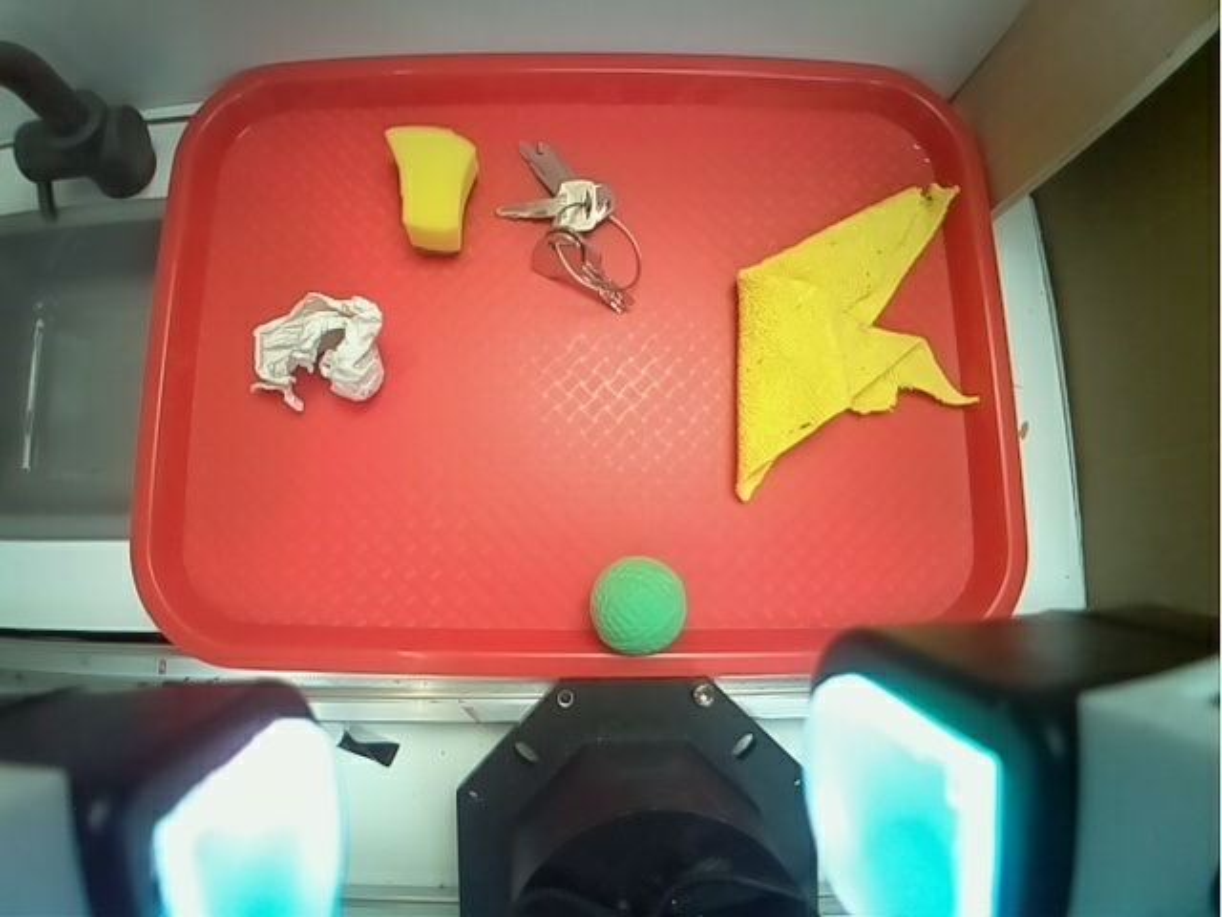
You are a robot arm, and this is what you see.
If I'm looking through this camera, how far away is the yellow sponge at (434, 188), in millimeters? 282 mm
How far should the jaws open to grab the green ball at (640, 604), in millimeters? 40 mm
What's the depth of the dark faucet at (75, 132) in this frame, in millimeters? 273 mm
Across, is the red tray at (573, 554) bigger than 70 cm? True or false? False
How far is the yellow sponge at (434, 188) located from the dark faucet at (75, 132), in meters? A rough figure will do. 0.18 m
